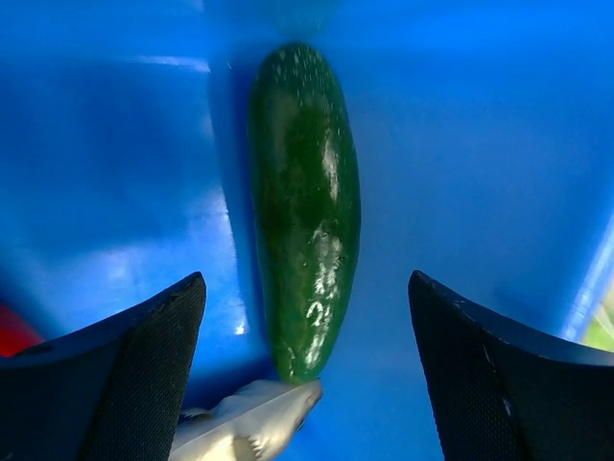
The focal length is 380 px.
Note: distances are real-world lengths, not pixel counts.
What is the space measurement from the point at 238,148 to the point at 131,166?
0.137 feet

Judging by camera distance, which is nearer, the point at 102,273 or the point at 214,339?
the point at 102,273

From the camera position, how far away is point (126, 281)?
0.157 metres

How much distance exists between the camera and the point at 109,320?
0.096 metres

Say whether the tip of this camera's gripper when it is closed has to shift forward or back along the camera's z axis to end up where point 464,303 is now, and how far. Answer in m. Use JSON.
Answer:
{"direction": "back", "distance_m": 0.043}

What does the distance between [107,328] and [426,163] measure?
114 millimetres

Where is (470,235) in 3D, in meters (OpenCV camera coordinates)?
(0.059, 0.002, 0.133)

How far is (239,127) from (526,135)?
0.103m

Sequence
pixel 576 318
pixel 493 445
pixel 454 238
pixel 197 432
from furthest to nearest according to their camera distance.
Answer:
1. pixel 197 432
2. pixel 454 238
3. pixel 576 318
4. pixel 493 445

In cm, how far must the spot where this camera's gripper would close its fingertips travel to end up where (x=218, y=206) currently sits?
4.8

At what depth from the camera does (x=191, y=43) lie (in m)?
0.130

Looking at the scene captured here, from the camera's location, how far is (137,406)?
3.57 inches

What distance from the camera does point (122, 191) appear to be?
141 mm

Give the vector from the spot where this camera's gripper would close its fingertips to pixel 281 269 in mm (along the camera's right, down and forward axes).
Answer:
(-8, -1, 5)

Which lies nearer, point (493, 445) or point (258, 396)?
point (493, 445)

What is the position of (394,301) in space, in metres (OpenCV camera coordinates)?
(0.040, 0.032, 0.169)

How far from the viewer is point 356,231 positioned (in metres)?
0.157

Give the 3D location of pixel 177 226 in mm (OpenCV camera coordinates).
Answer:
(-55, -2, 158)

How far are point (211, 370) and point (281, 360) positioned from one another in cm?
4.3

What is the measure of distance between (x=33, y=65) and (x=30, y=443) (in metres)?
0.108

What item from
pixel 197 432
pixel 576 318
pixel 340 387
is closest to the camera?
pixel 576 318

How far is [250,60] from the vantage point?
0.462ft

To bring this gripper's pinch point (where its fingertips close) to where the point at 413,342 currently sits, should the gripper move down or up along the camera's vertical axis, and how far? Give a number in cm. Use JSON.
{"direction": "down", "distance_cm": 3.3}

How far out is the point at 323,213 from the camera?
0.461 ft

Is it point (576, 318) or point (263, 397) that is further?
point (263, 397)

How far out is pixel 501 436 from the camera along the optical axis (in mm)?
77

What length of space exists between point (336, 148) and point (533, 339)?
0.084 meters
